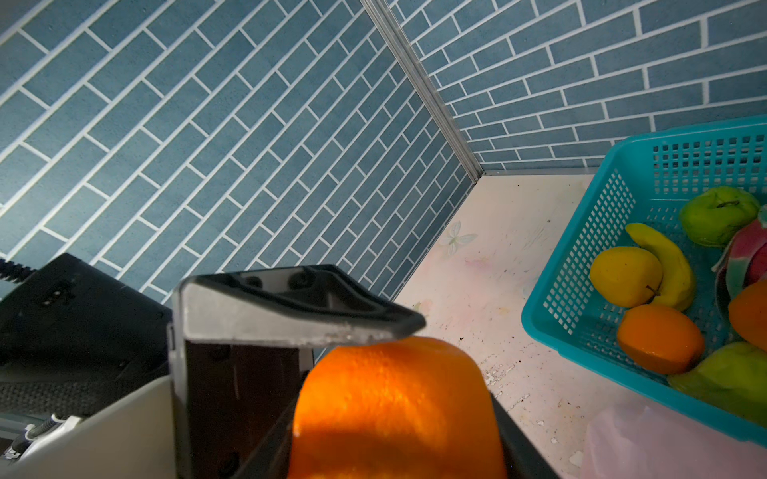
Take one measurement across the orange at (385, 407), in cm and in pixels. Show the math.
Physical size ≈ 5.3 cm
Edges: (296, 407), (492, 407)
Apparent size = 492 − 296 = 196 px
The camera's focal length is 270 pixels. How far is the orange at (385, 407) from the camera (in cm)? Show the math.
Depth = focal length × physical size / apparent size = 270 × 5.3 / 196 = 7.3 cm
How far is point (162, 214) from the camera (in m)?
0.515
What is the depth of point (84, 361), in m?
0.115
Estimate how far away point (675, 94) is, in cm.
41.4
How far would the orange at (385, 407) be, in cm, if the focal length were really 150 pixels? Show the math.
Depth = focal length × physical size / apparent size = 150 × 5.3 / 196 = 4.1 cm
